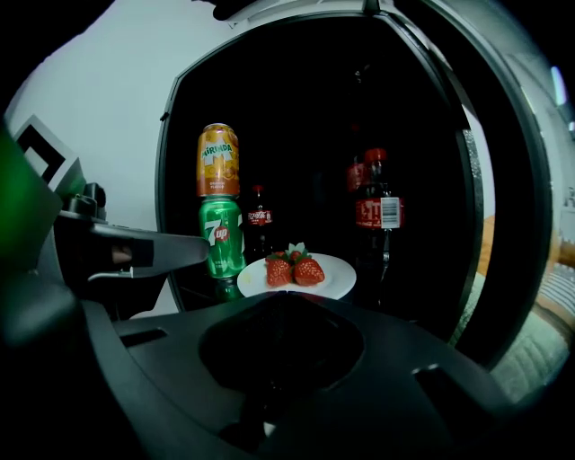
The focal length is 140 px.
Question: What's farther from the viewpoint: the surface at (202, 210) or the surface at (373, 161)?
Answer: the surface at (202, 210)

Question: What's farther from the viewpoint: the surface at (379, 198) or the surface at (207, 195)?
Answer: the surface at (207, 195)

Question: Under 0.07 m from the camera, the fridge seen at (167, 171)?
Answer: no

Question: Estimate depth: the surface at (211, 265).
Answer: 0.17 m

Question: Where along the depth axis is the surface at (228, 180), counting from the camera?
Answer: 0.17 m

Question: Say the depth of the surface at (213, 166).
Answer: 0.15 m

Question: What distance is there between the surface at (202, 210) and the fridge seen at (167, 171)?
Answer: 0.08 m

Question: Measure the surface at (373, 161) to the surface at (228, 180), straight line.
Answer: 0.18 m

